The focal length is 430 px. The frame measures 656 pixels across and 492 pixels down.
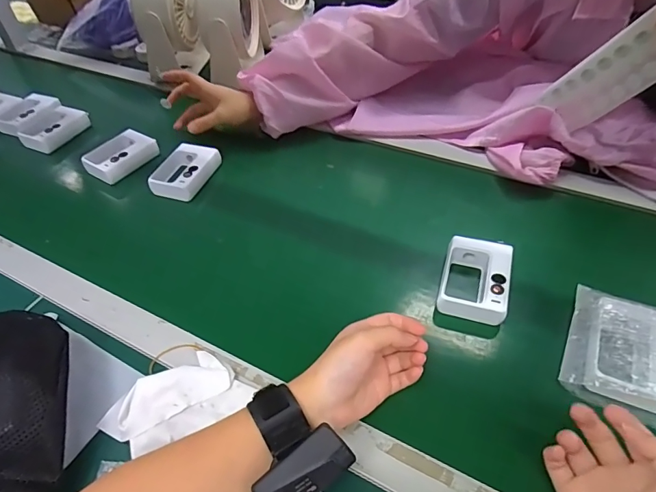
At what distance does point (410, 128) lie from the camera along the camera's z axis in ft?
2.155

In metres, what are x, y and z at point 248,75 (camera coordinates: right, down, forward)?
(-0.116, -0.239, 0.635)

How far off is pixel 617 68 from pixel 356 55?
1.078 feet

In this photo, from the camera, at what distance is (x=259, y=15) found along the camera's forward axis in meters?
0.809

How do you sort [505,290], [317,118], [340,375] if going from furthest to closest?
1. [317,118]
2. [505,290]
3. [340,375]

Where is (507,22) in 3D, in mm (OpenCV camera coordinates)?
(261, -323, 687)

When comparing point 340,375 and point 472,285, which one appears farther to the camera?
point 472,285

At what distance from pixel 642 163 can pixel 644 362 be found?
312mm

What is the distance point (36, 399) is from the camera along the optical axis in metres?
0.331

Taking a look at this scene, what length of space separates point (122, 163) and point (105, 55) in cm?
40.7

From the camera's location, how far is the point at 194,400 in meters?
0.368

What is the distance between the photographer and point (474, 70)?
76.1 centimetres

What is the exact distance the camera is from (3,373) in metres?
0.339

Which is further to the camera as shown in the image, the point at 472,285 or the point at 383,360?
the point at 472,285

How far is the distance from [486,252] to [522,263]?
230 millimetres

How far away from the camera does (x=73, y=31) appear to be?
881mm

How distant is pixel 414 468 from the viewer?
33.7 cm

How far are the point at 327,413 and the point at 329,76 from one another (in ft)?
1.662

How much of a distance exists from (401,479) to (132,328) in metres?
0.303

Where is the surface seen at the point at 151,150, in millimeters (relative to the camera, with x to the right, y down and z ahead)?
(-268, -142, 652)

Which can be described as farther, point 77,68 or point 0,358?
point 77,68

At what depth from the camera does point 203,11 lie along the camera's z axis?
70.0cm

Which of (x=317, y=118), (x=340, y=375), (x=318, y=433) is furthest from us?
(x=317, y=118)
